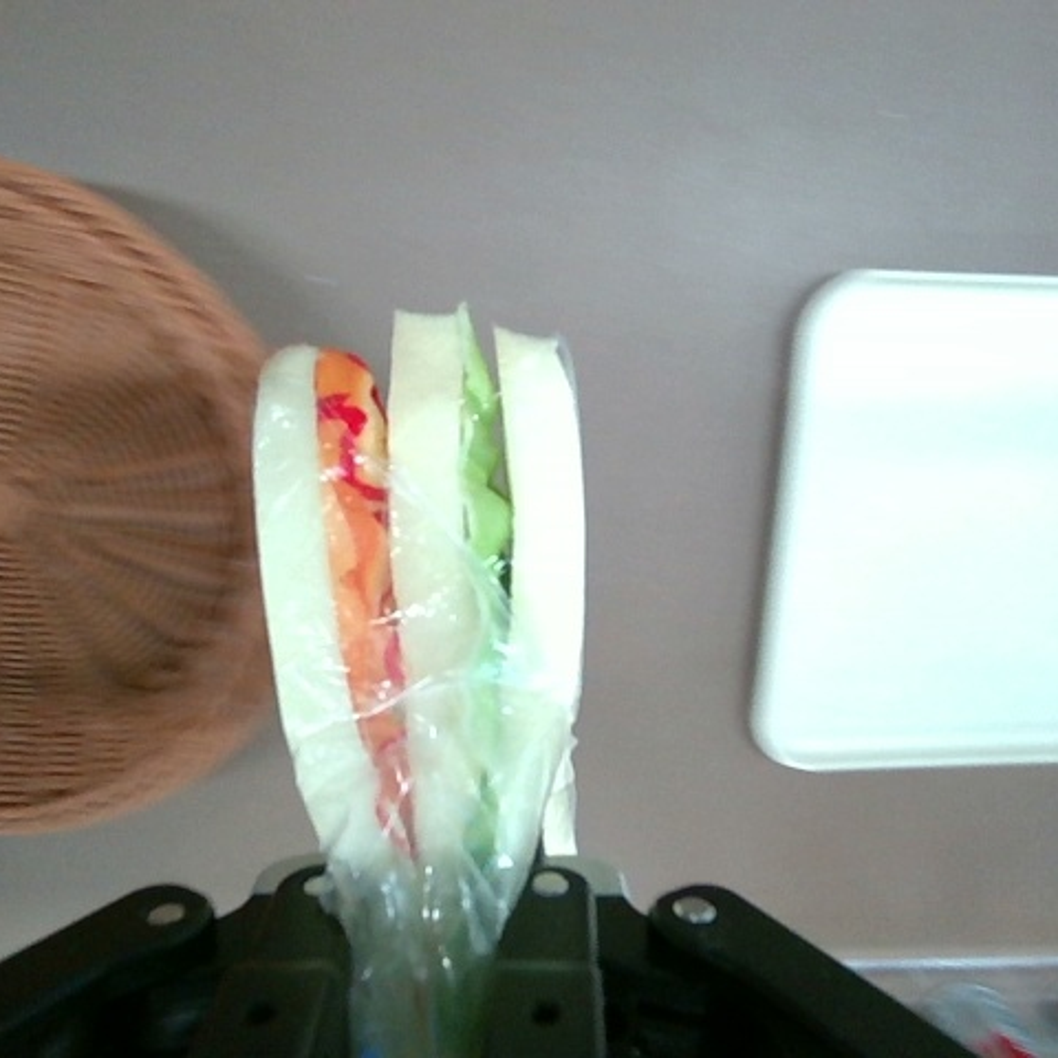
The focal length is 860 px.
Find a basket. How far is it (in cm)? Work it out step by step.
Location: (9, 486)
Opposite edges: (40, 170), (40, 827)
Size in the image = 827 - 170 = 657 px
Real size: about 28.0 cm
Depth = focal length * real size / size in the image = 860 * 28.0 / 657 = 36.7 cm
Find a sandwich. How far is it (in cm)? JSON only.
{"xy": [428, 596], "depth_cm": 11.6}
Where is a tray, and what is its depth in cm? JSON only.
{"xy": [1001, 519], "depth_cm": 44.8}
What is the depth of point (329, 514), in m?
0.12
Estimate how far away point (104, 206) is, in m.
0.32
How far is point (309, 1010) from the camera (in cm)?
8.5
